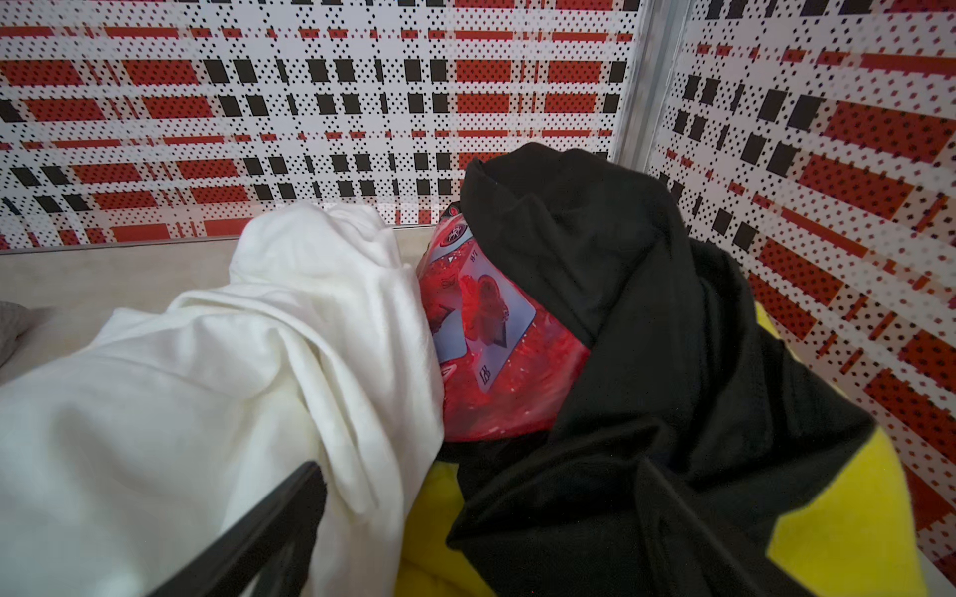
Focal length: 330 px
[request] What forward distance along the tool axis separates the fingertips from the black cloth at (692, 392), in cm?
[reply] 2.4
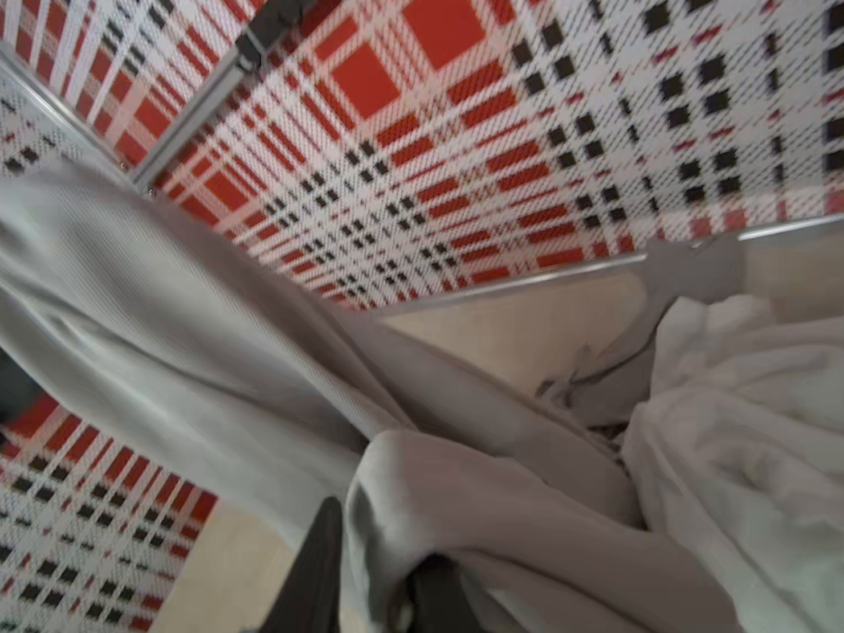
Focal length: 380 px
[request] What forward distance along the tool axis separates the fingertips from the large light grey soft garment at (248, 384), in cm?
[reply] 3.6
